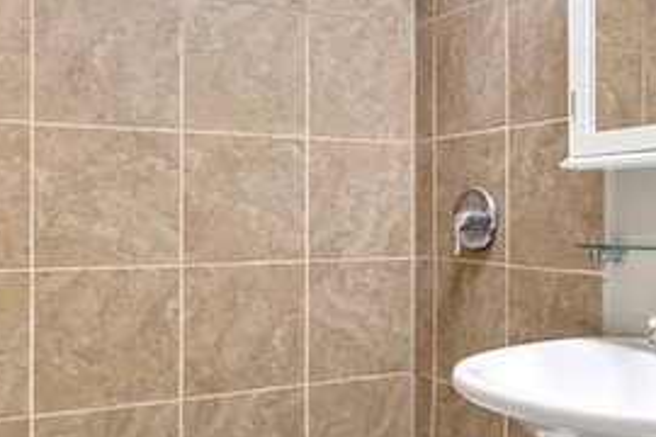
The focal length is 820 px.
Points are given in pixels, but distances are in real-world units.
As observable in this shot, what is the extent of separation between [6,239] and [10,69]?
0.37m

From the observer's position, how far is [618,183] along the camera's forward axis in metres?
1.57

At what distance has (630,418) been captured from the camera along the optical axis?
3.32 ft

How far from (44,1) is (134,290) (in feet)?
2.23

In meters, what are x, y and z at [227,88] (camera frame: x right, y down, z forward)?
(-0.24, -0.32, 2.08)

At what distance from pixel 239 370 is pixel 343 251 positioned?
41 cm

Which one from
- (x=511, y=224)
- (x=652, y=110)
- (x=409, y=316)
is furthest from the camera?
(x=409, y=316)

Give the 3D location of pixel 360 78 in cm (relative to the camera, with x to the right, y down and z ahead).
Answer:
(10, -38, 222)

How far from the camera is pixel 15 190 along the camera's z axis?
190 cm

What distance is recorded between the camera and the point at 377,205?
7.36 feet

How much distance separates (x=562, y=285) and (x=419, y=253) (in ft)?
1.98

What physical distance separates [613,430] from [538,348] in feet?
1.50

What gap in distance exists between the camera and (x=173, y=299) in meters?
2.03

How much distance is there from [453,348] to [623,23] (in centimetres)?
98

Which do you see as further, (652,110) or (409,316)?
(409,316)

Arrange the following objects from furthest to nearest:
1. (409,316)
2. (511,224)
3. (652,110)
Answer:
(409,316) > (511,224) > (652,110)

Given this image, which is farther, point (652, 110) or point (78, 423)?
point (78, 423)

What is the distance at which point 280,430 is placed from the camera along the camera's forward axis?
2135 mm

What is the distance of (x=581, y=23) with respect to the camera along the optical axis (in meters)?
1.51

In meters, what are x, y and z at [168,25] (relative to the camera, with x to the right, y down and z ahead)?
(-0.37, -0.46, 2.02)

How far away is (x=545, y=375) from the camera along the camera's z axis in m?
1.44

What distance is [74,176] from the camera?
6.37 ft
